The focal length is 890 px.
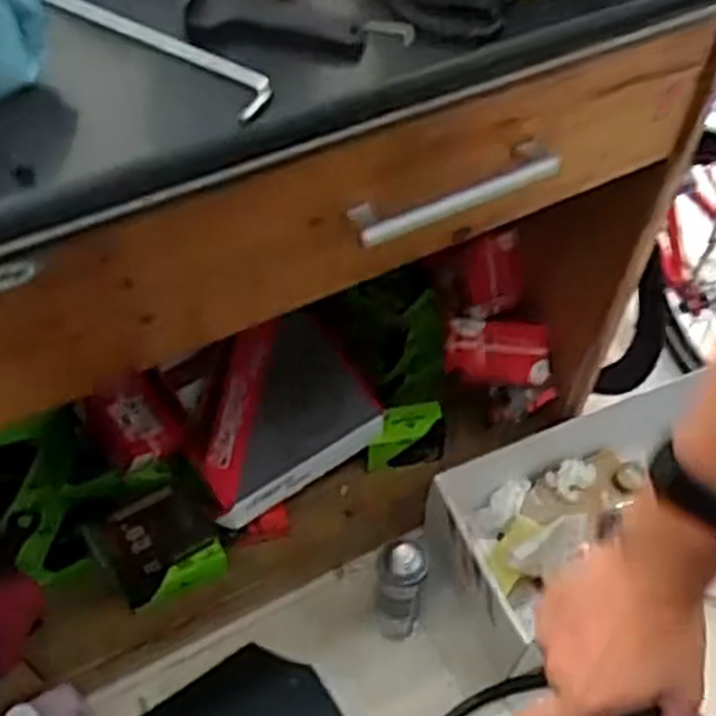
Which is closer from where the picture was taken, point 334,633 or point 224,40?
point 224,40

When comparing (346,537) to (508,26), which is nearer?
(508,26)

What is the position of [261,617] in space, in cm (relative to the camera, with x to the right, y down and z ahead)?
(-13.9, 37.3, 126.5)

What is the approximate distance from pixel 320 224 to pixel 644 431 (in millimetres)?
838

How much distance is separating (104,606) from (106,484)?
0.523 feet

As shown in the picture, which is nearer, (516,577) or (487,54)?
(487,54)

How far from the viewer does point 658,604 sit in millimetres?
442

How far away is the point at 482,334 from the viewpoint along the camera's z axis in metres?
1.219

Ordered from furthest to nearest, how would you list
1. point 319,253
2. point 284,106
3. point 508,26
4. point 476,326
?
point 476,326, point 319,253, point 508,26, point 284,106

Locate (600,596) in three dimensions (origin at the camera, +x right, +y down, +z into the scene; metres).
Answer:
(0.129, 0.127, 0.458)

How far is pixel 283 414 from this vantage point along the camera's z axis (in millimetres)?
1216

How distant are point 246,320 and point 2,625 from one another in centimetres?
52.6

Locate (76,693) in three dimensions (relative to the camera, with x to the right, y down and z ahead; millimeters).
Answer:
(-356, 424, 1119)

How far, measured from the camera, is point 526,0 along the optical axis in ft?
2.197

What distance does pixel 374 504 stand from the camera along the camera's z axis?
1297 millimetres

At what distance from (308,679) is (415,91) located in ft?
2.989

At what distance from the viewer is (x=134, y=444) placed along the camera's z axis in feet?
3.715

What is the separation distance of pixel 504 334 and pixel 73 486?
1.974ft

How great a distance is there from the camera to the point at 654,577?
1.453 feet

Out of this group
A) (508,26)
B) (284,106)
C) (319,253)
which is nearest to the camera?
(284,106)

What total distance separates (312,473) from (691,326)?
0.679 meters

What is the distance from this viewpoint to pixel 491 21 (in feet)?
2.125

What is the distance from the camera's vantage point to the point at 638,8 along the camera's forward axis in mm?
679
